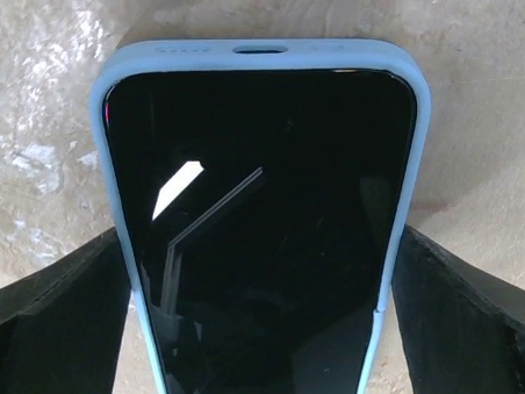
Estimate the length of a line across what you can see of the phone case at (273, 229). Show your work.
True size ≈ 7.3 cm
Edge pixels: (118, 231), (403, 228)
Apparent size = sqrt((403 - 118)^2 + (231 - 228)^2) = 285 px
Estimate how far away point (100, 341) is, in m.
0.115
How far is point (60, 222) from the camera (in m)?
0.147
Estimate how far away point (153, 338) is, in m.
0.156
